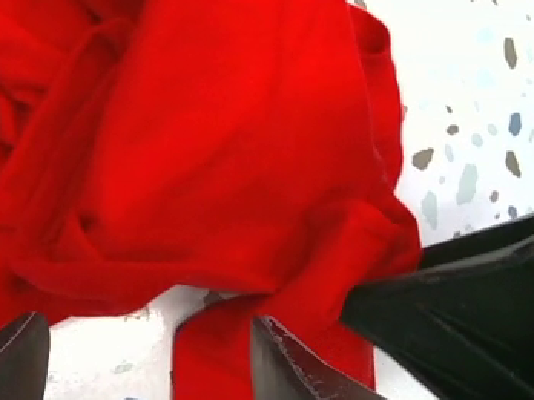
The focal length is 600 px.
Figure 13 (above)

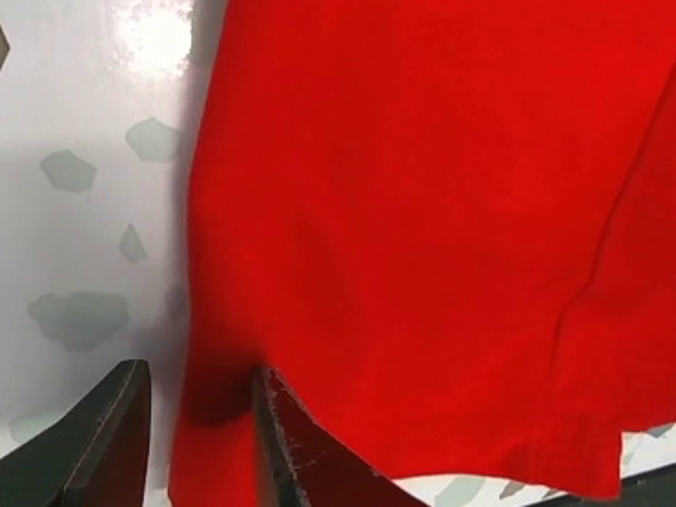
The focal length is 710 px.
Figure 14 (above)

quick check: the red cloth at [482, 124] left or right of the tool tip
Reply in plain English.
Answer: The red cloth at [482, 124] is positioned to the gripper's right.
